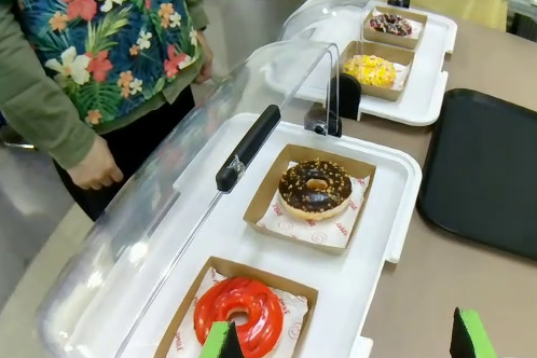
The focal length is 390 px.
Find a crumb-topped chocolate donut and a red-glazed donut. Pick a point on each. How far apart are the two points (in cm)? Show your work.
Crumb-topped chocolate donut: at (314, 190), depth ≈ 49.5 cm
Red-glazed donut: at (233, 295), depth ≈ 38.9 cm
Gap across the image ≈ 14.0 cm
Depth gap = 49.5 − 38.9 = 10.6 cm
Total distance = √(gap across the image² + depth gap²) = √(14.0² + 10.6²) = 17.6 cm
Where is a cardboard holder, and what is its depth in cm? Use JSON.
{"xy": [292, 153], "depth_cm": 54.4}
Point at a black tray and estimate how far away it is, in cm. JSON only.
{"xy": [501, 188], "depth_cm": 54.1}
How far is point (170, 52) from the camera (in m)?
0.656
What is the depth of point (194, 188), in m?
0.275
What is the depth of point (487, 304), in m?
0.427
